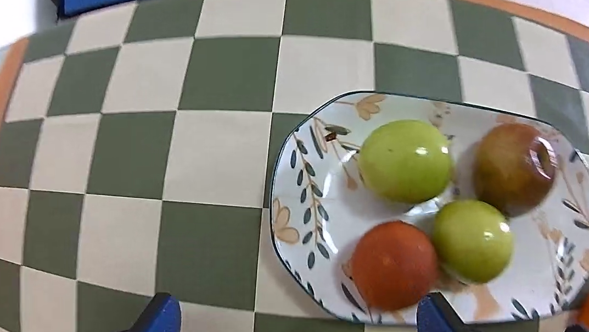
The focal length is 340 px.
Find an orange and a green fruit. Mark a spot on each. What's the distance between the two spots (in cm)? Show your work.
Orange: at (393, 264), depth ≈ 17.7 cm
Green fruit: at (405, 162), depth ≈ 18.9 cm
Difference across the image ≈ 5.8 cm
Depth difference = 18.9 - 17.7 = 1.2 cm
Total distance = √(difference across the image² + depth difference²) = √(5.8² + 1.2²) = 5.9 cm
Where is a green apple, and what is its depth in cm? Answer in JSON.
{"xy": [472, 236], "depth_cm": 18.1}
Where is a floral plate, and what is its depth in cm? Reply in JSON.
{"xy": [323, 204], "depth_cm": 23.4}
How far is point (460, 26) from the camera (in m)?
0.264
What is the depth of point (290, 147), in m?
0.222
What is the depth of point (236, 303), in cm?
23.4
